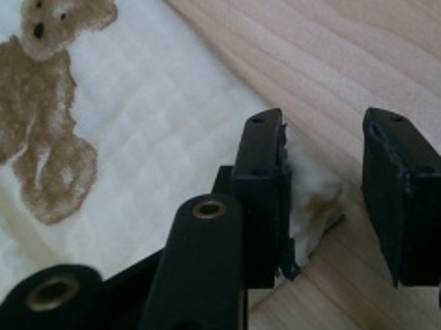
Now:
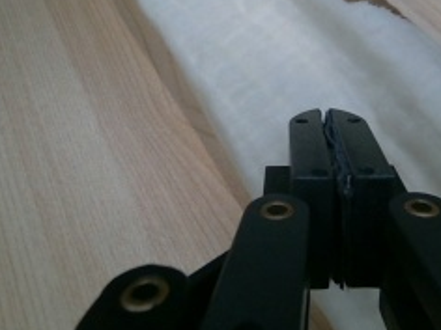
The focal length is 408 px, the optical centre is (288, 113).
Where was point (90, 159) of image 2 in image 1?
out of view
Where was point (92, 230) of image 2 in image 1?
out of view
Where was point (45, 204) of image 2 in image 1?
out of view
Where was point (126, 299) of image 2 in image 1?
on the gripper
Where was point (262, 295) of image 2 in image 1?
on the gripper
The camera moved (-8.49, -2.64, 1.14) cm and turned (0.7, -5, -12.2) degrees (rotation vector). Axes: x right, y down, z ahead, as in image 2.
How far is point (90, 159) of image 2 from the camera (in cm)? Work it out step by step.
Match in image 1: out of view, so can't triangulate
Estimated depth ≈ 13.5 cm
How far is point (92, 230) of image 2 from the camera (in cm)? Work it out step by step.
Match in image 1: out of view, so can't triangulate
Estimated depth ≈ 12.4 cm
